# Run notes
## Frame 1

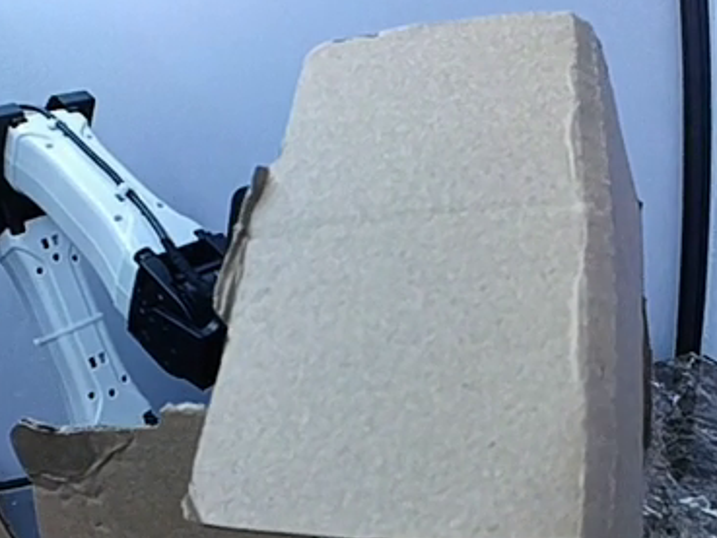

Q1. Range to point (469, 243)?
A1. About 8.3 centimeters

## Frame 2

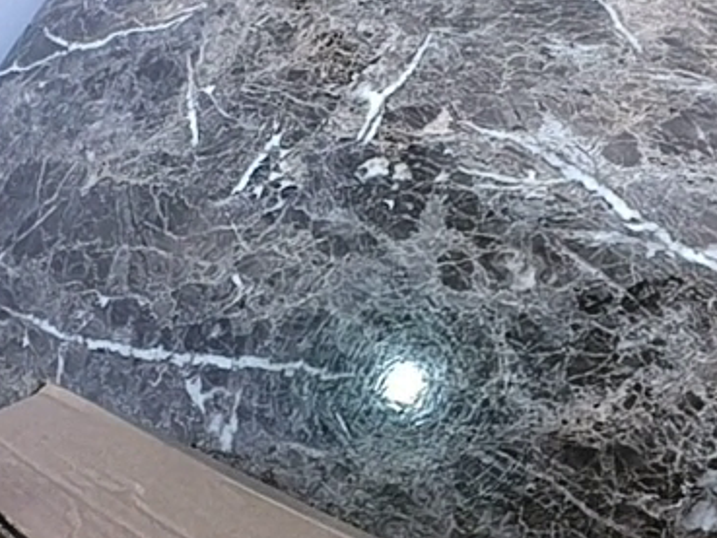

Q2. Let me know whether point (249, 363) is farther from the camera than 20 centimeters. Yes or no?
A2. Yes

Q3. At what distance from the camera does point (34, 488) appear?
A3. About 16.7 centimeters

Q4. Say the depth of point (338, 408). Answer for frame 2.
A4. About 26.0 centimeters

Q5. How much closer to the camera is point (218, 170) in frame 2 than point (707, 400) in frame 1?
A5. 38.6 centimeters

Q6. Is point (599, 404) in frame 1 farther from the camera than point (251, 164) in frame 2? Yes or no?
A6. No

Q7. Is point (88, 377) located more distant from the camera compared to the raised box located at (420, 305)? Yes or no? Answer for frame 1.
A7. Yes

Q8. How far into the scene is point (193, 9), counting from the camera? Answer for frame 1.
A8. About 66.7 centimeters

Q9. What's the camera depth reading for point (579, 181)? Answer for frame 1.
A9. About 8.3 centimeters

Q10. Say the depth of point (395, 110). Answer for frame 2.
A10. About 31.5 centimeters

